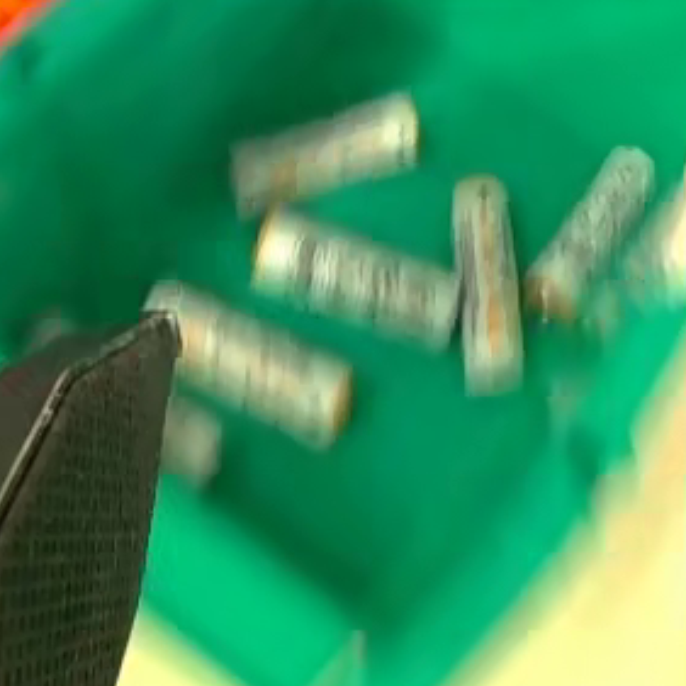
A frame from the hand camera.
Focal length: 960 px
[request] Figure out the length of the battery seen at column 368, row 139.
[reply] Approx. 5cm.
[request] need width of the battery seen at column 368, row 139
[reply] Approx. 2cm.
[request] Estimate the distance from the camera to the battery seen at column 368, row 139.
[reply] Approx. 24cm.
